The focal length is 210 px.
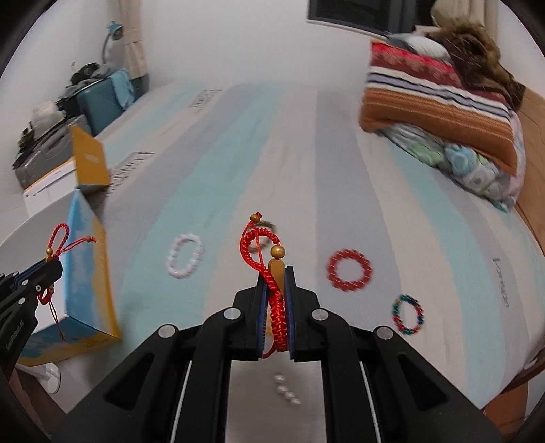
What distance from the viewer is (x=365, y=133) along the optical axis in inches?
27.40

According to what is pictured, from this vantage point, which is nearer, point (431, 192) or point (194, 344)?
point (194, 344)

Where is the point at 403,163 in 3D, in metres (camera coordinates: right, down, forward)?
(0.411, -0.192, 0.584)

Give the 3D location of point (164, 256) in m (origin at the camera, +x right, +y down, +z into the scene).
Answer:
(-0.183, 0.055, 0.299)

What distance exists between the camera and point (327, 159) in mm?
537

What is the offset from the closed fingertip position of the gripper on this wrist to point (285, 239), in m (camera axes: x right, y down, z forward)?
(0.011, -0.009, 0.213)

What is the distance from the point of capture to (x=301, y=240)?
342 mm

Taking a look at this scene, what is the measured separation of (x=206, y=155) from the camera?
1.682 ft

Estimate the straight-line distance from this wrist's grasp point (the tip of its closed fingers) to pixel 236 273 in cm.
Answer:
17.8

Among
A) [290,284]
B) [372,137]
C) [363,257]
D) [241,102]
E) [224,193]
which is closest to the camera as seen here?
[290,284]

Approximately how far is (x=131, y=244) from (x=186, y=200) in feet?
0.462

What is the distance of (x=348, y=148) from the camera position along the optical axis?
1.960 ft

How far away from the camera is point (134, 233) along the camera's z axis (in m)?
0.321

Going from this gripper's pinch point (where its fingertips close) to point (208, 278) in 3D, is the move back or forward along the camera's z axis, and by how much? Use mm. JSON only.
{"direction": "forward", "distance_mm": 154}

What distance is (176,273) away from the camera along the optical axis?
0.278 meters

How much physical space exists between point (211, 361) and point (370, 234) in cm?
36.7

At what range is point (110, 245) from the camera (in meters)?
0.297

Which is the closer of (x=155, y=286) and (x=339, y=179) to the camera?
(x=155, y=286)

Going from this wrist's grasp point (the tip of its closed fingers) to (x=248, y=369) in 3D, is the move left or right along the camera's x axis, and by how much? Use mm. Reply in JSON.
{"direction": "left", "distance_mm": 38}

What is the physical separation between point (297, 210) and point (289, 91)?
2.566ft

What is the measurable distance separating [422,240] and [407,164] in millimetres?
352

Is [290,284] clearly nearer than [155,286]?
Yes

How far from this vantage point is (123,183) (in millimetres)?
420

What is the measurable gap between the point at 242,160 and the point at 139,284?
37.0 centimetres

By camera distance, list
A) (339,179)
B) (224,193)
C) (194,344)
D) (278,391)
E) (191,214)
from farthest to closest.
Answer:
(339,179)
(224,193)
(191,214)
(278,391)
(194,344)

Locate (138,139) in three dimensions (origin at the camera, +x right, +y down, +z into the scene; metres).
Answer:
(-0.503, -0.297, 0.588)

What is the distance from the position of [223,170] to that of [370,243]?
13.89 inches
